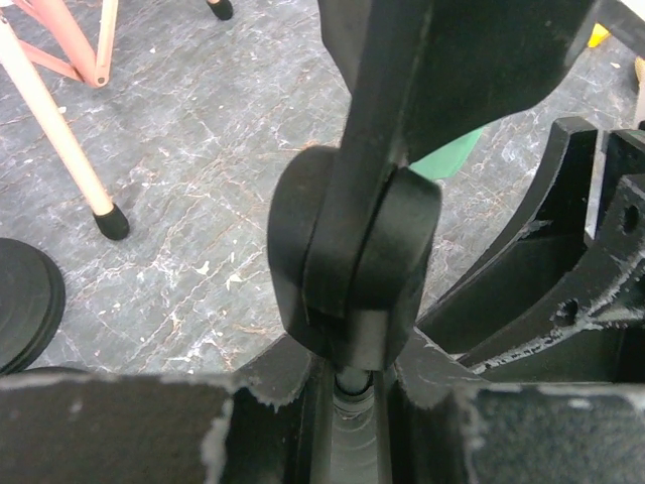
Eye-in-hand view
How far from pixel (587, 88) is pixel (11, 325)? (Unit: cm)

Estimated: 52.4 centimeters.

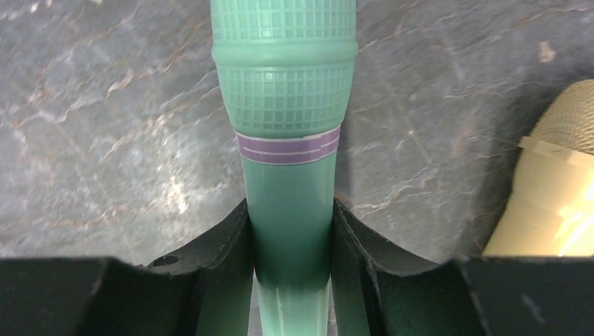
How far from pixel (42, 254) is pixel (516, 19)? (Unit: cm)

Estimated: 25.8 centimeters.

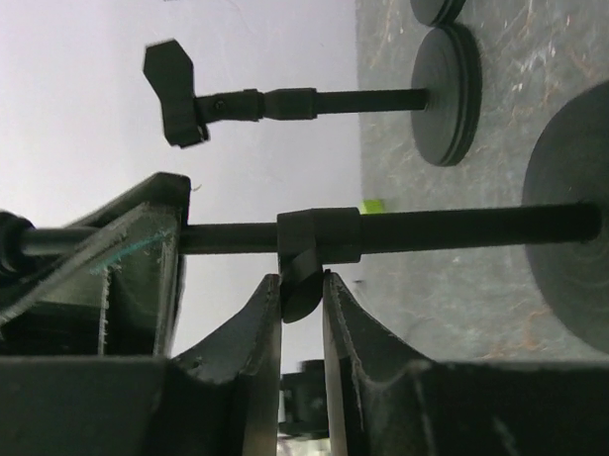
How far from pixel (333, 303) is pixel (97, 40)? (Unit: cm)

Estimated: 76.6 centimeters.

